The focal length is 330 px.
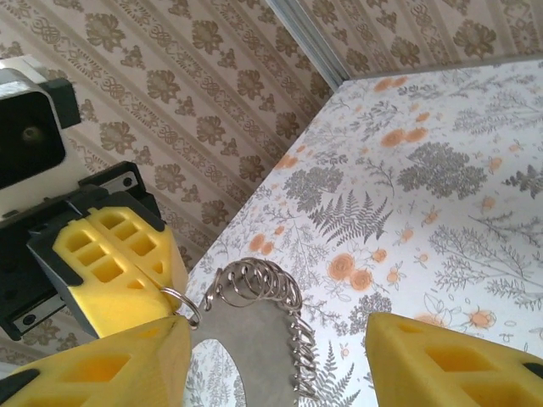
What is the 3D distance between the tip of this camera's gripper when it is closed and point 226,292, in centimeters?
6.5

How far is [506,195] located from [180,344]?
1.295 ft

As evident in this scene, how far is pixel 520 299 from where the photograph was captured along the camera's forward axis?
29.4 centimetres

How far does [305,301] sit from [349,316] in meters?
0.08

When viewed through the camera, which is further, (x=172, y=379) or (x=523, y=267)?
(x=523, y=267)

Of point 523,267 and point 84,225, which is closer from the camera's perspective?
point 84,225

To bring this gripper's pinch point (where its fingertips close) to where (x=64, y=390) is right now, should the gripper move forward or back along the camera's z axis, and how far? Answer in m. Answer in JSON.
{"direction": "back", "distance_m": 0.035}

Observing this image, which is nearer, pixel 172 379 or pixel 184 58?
pixel 172 379

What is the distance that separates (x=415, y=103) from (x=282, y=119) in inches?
13.56

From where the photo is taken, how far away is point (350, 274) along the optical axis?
44.0cm

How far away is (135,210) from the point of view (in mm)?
171

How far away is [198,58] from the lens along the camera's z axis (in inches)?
27.71

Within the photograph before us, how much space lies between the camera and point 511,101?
0.43 metres

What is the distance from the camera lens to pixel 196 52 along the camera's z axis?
0.70 m

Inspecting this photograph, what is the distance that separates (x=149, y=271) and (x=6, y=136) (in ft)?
0.28

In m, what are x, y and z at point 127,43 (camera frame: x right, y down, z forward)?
(-0.286, -0.312, 0.641)

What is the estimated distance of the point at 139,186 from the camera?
0.22 meters

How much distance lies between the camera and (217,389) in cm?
47.6

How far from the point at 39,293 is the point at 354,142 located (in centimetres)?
54.6

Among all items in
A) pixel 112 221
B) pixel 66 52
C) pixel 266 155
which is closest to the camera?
pixel 112 221

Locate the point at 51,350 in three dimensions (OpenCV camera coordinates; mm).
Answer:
(-484, 320, 711)

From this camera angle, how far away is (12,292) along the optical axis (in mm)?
164

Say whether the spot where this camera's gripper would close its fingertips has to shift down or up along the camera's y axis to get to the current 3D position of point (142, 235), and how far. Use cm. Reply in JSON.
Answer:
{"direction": "up", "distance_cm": 2.0}

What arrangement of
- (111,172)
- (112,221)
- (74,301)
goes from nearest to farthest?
(74,301), (112,221), (111,172)

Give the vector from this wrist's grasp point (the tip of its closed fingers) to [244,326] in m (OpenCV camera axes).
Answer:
(-0.015, 0.025, 0.069)

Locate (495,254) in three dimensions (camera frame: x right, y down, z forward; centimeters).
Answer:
(22.4, 5.2, 33.1)

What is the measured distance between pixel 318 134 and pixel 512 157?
0.40 m
